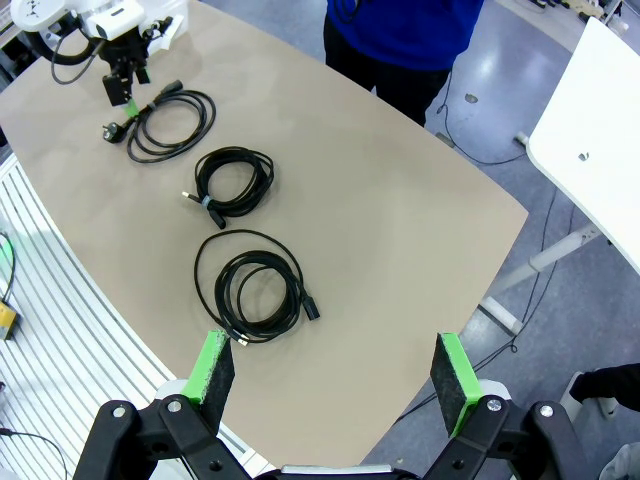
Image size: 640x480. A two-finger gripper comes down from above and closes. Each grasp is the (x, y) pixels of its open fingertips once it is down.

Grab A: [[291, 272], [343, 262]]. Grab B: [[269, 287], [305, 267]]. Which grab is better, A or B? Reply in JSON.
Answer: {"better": "B", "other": "finger_hits_object"}

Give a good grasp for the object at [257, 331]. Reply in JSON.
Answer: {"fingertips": [[276, 288], [304, 275]]}

